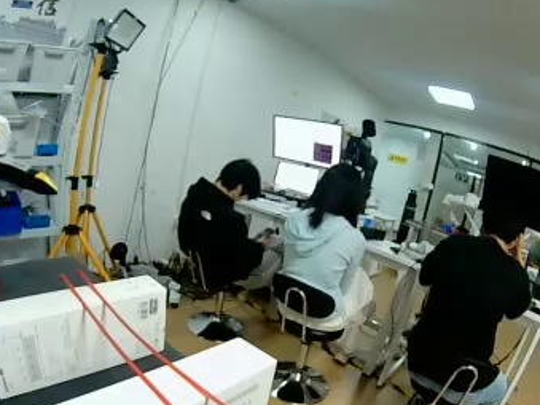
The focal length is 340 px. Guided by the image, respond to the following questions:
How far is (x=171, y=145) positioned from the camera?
283.6 cm

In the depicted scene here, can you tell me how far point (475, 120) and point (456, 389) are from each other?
5.04 m

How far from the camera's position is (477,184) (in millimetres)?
5059

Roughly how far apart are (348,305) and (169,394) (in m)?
1.29

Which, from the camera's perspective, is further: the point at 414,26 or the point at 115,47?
the point at 414,26

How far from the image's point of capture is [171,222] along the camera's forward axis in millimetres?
2978

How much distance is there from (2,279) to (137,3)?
8.242 ft

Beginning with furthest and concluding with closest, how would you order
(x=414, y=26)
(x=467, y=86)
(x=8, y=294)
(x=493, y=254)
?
1. (x=467, y=86)
2. (x=414, y=26)
3. (x=493, y=254)
4. (x=8, y=294)

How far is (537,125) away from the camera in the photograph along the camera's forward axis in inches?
136.40

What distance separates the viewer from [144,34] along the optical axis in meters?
2.38

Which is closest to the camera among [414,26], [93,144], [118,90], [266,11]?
[93,144]

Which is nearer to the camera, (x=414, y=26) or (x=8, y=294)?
(x=8, y=294)

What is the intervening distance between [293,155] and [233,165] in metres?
0.88

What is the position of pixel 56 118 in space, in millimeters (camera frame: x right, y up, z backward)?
(-1433, 655, -1931)

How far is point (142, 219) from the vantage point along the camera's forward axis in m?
2.75

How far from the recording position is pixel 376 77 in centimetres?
455.2

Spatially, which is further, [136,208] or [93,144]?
[136,208]

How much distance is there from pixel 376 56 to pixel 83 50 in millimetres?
3280

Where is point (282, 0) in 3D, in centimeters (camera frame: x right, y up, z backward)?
(11.7, 196.6, -281.7)

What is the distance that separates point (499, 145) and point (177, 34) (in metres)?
5.28

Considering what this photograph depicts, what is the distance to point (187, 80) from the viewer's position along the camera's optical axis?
282.7 cm

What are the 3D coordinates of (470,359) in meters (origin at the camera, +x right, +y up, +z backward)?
(0.745, -0.531, -0.970)

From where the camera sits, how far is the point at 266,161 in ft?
12.67
